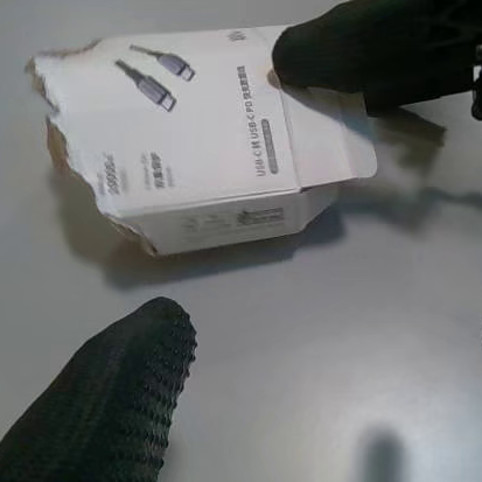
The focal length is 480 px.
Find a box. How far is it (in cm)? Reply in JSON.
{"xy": [197, 154], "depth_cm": 16.0}
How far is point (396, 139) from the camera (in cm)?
21.8
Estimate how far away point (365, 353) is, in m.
0.169
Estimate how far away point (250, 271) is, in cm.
18.4
